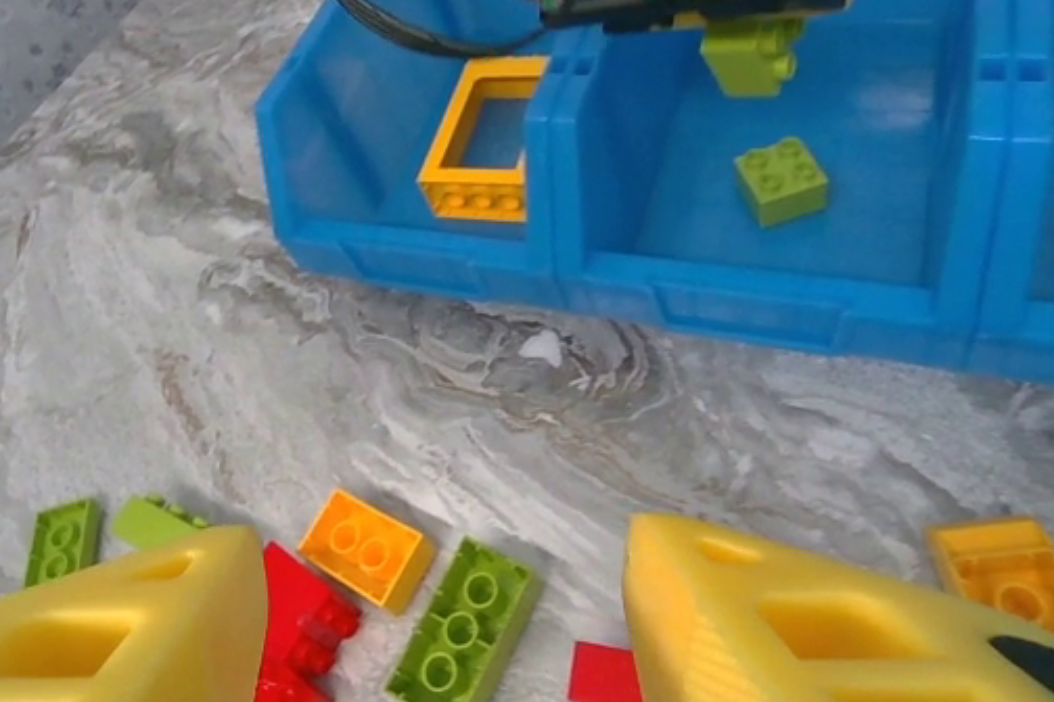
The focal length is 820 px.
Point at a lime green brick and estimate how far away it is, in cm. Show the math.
Pixel: (446, 675)
Opposite edges: (424, 617), (507, 660)
Size in pixels = √((507 - 424)² + (660 - 617)²) = 93 px
Actual size ≈ 3.5 cm
Depth = focal length · actual size / size in pixels = 820 · 3.5 / 93 = 30.9 cm
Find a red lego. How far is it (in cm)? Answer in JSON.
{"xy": [605, 686], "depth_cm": 26.7}
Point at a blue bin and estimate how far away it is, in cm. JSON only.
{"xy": [1042, 320], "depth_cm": 26.6}
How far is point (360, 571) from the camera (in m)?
0.336
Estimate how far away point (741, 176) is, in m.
0.388
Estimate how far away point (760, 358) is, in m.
0.352
